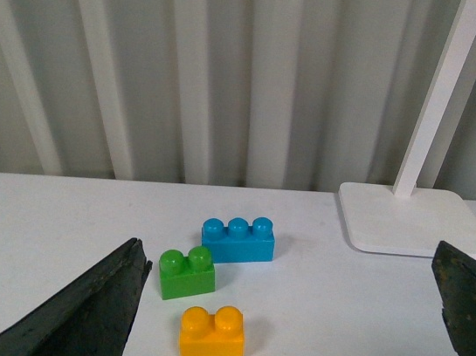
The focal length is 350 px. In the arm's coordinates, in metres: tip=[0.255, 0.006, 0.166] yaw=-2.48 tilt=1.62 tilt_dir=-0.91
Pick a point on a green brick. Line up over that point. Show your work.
Green brick: at (186, 272)
Spot straight below the gripper: below the picture
Offset right in the picture ≈ -0.080 m
Offset up in the picture ≈ 0.236 m
Picture right, in the arm's axes = (cos(yaw), sin(yaw)) = (cos(-2.48), sin(-2.48)) = (-0.789, -0.614)
Picture up, in the arm's axes = (-sin(yaw), cos(yaw)) = (0.614, -0.789)
Move = offset right * picture right + offset up * picture up = -0.080 * (-0.789, -0.614) + 0.236 * (0.614, -0.789) = (0.208, -0.137) m
New position = tip + move = (0.255, 0.006) + (0.208, -0.137) = (0.463, -0.131) m
Distance to move = sqrt(0.208^2 + (-0.137)^2) = 0.249 m
Already lined up (within 0.02 m)? 0.249 >= 0.02, so no
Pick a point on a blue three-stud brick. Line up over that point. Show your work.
Blue three-stud brick: at (238, 238)
Spot straight below the gripper: below the picture
Offset right in the picture ≈ -0.022 m
Offset up in the picture ≈ 0.299 m
Picture right, in the arm's axes = (cos(yaw), sin(yaw)) = (cos(-2.48), sin(-2.48)) = (-0.789, -0.614)
Picture up, in the arm's axes = (-sin(yaw), cos(yaw)) = (0.614, -0.789)
Move = offset right * picture right + offset up * picture up = -0.022 * (-0.789, -0.614) + 0.299 * (0.614, -0.789) = (0.201, -0.222) m
New position = tip + move = (0.255, 0.006) + (0.201, -0.222) = (0.456, -0.216) m
Distance to move = sqrt(0.201^2 + (-0.222)^2) = 0.299 m
Already lined up (within 0.02 m)? 0.299 >= 0.02, so no
